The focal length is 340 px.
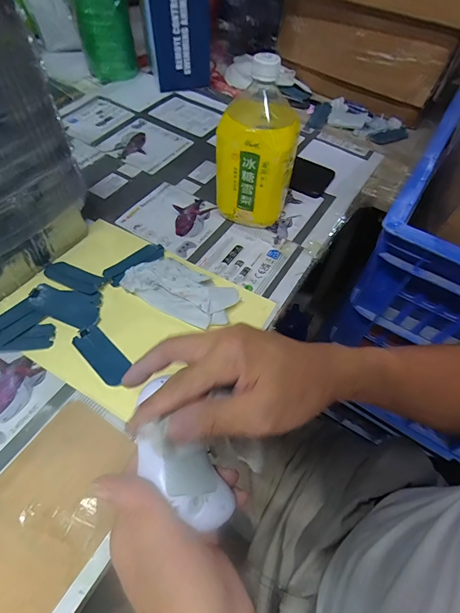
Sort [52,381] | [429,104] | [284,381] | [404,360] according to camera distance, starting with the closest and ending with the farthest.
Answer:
[284,381] → [404,360] → [52,381] → [429,104]

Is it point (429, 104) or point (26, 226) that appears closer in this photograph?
point (26, 226)

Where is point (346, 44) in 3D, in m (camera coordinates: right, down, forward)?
(0.217, -0.490, 0.633)

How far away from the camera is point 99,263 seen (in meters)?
0.443

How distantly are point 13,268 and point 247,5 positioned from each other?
0.775 metres

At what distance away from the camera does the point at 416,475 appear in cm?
44.6

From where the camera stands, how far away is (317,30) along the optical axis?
65.4 centimetres

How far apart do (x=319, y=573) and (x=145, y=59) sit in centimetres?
100.5

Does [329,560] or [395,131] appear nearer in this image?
[329,560]

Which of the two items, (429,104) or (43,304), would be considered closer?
(43,304)

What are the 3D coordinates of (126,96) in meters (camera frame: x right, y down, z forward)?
(-0.216, -0.442, 0.711)

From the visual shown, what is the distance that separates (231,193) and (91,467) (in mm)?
360

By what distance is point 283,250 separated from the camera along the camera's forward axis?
1.578 ft

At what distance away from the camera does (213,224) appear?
1.650 feet

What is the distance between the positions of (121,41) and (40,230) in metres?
0.529

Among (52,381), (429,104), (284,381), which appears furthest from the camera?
(429,104)

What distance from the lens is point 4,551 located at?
277mm

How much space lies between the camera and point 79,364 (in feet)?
1.201

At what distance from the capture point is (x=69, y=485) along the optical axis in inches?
11.91

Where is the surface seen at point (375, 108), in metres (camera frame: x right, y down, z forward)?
(0.301, -0.411, 0.704)

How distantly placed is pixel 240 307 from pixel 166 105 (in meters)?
0.484

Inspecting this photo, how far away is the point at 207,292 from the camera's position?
15.86 inches

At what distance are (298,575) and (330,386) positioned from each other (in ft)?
0.938
